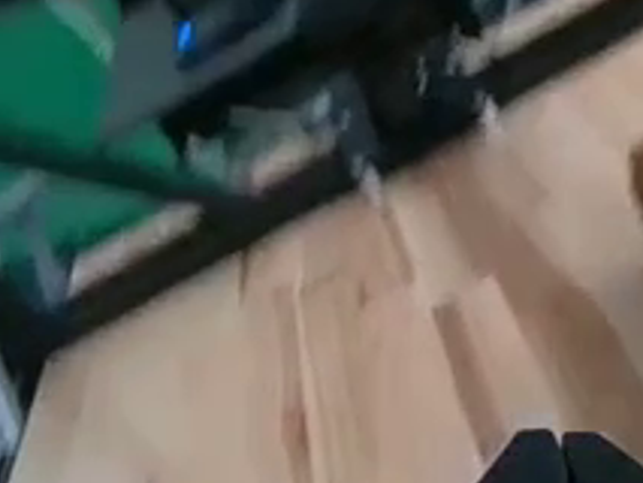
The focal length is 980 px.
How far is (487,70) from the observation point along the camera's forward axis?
797 mm

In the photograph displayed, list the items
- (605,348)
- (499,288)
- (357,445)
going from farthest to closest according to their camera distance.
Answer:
(499,288)
(357,445)
(605,348)

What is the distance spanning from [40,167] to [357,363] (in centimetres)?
32.4

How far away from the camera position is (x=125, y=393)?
0.71 meters

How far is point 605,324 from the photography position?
0.48 metres

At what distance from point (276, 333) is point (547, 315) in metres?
0.21

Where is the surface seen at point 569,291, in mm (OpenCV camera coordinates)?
(137, 27, 524)

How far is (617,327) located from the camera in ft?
1.57

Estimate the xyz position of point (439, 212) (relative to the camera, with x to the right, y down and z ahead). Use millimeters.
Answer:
(85, -20, 685)

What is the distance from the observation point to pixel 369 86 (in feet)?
2.53

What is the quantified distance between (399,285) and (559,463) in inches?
21.26

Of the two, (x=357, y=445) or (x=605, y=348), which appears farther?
(x=357, y=445)

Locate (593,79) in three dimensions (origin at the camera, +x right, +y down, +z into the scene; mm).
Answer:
(208, -123, 728)

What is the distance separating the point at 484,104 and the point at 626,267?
0.887ft

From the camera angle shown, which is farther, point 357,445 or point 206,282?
point 206,282

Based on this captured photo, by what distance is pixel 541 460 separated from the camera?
92 mm

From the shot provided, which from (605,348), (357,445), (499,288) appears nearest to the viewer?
(605,348)

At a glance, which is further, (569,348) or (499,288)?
(499,288)

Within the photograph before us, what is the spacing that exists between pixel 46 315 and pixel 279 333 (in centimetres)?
25.4

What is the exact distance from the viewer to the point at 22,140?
2.538ft

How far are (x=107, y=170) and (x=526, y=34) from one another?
0.36m

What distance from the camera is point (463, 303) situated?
57.3 cm

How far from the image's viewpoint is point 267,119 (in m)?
1.10
